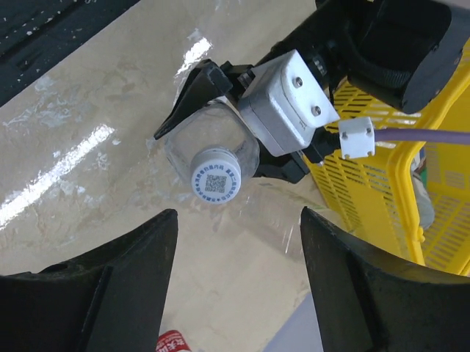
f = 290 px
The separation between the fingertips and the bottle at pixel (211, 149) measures 48mm.
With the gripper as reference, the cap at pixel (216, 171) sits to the left.
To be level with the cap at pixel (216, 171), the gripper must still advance 29mm.
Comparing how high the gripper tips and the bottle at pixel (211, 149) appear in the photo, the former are lower.
